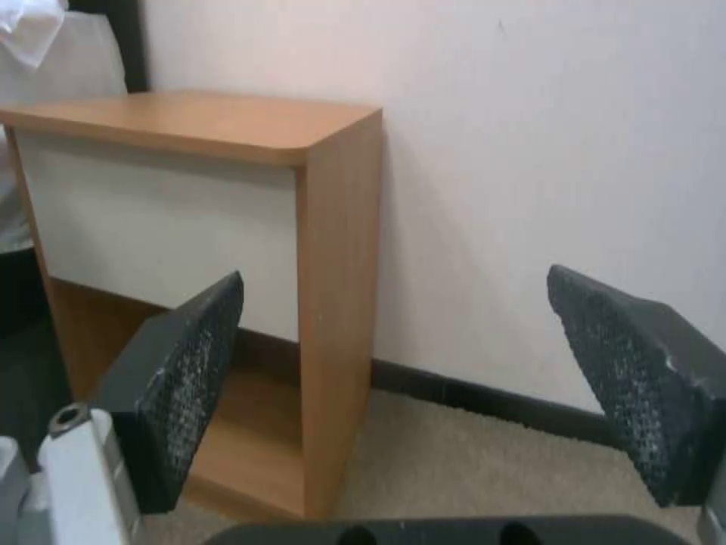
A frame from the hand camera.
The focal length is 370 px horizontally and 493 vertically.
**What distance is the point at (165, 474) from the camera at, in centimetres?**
8.1

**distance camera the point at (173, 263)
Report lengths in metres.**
0.428

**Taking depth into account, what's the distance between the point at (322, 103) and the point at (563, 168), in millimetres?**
409

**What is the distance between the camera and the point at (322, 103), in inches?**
25.0

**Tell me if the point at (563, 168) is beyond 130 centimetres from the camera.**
No.

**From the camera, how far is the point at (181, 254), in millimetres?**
420

